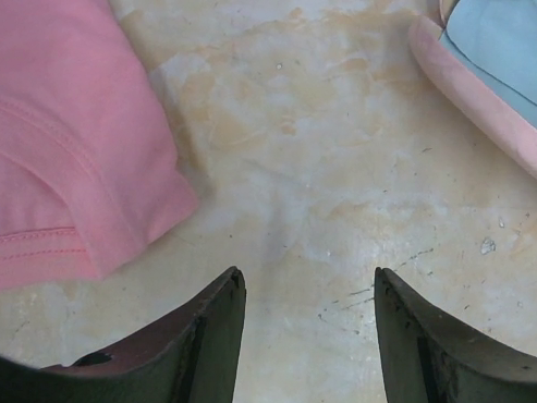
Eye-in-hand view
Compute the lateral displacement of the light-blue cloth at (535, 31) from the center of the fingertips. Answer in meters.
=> right: 0.106m
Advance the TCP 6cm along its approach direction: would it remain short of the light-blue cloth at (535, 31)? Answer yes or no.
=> yes
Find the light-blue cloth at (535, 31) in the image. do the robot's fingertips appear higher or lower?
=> lower
